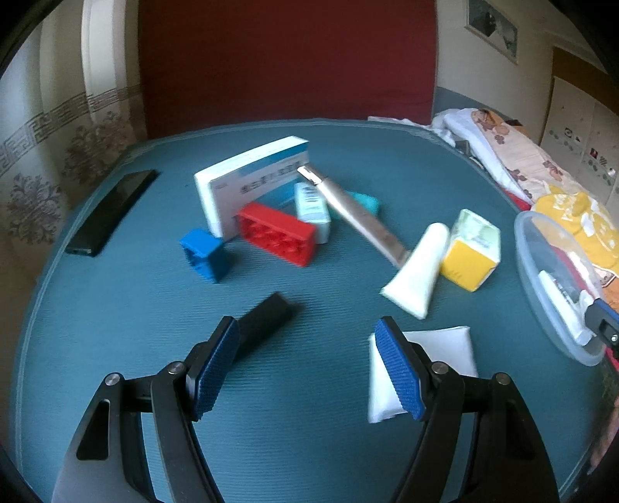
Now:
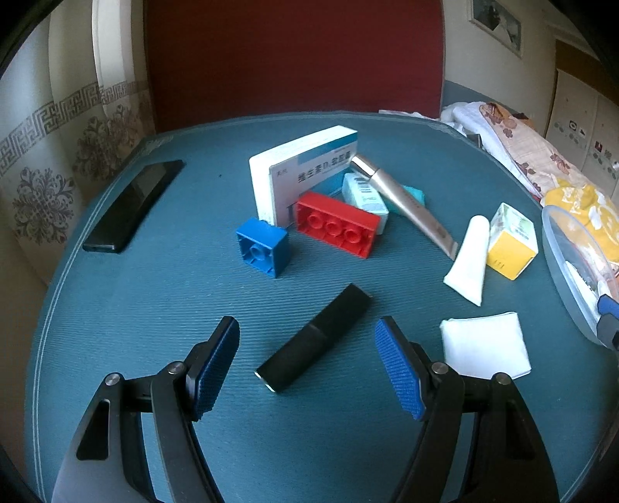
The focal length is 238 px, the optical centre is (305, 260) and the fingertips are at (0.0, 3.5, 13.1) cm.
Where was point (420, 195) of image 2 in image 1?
[374, 203]
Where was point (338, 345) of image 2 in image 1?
[259, 351]
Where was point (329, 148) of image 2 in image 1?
[275, 160]
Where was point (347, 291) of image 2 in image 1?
[270, 299]
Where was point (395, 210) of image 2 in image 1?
[341, 219]
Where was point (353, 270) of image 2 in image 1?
[287, 278]
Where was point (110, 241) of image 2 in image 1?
[88, 245]
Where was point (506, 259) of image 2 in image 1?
[464, 269]
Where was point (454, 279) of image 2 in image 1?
[394, 290]
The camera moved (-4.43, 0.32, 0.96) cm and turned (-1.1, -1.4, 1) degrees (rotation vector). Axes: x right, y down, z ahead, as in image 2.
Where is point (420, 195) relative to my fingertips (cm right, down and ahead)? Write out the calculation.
Match in image 1: (374, 203)
Lens distortion: too large to triangulate
Depth by eye ~ 21.7 cm
Right of the camera ~ 11.8 cm
Down from the camera ~ -6.6 cm
From the fingertips = (right, down, depth) - fingertips = (11.8, -6.6, 21.7) - (0.0, 3.5, 13.1) = (11.8, -10.1, 8.6) cm
Would closing now pinch that exact spot? no
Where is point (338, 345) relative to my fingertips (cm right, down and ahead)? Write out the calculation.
Match in image 1: (259, 351)
Lens distortion: small
Without the rotation = (259, 351) rotated by (1.1, 1.4, -1) degrees = (267, 346)
Disparity in x = 267 - 338 = -71 px
Pixels from centre = 267 - 305 = -38 px
Depth = (focal length * move right - pixels from centre * move ahead) / disparity = (238 * (-4.43) - (-38) * 0.96) / (-71) = (-1054.34 - (-36.48)) / (-71) = -1017.86 / (-71) = 14.3 cm
Right of the camera ~ 2.1 cm
Down from the camera ~ 5.4 cm
From the fingertips = (right, down, depth) - fingertips = (2.1, 5.4, 14.3) - (0.0, 3.5, 13.1) = (2.1, 1.9, 1.2) cm
Would closing now pinch that exact spot? no
